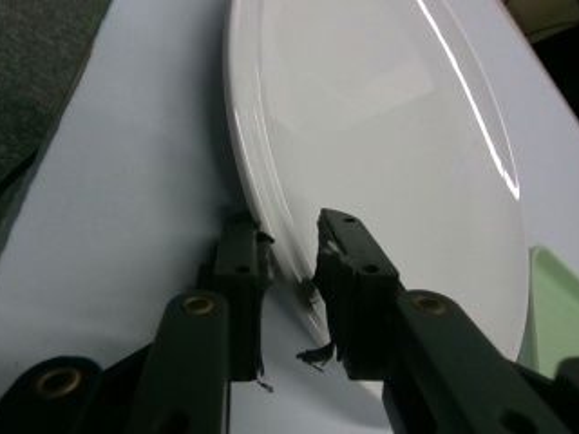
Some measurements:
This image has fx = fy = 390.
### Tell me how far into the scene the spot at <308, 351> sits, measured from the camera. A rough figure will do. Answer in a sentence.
I'd estimate 104 mm.

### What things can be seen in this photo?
A black gripper, a large white plate, a pale tabletop, part of a light green object and some dark carpet.

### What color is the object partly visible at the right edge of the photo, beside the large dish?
Light green

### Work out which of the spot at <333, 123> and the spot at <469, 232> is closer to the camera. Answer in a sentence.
It's the spot at <333, 123>.

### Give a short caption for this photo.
Robot gripper at the rim of a plate

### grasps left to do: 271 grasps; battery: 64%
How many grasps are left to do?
271 grasps

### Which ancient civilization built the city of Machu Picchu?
The Inca

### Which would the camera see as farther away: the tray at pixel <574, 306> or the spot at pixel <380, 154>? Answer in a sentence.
The tray sits farther back.

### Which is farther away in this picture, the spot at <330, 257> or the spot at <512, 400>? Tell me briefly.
The spot at <330, 257>, I'd say.

